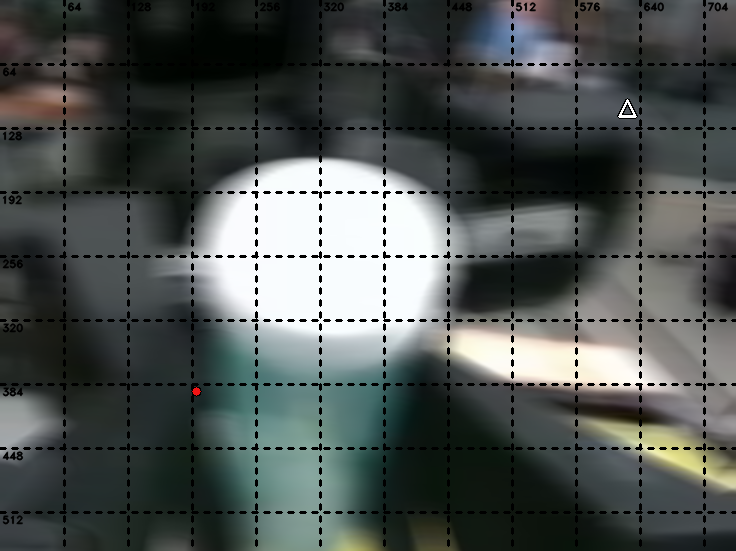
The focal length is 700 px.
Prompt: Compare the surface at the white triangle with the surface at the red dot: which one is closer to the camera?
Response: surface at the red dot

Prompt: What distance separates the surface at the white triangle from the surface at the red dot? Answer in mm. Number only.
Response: 113

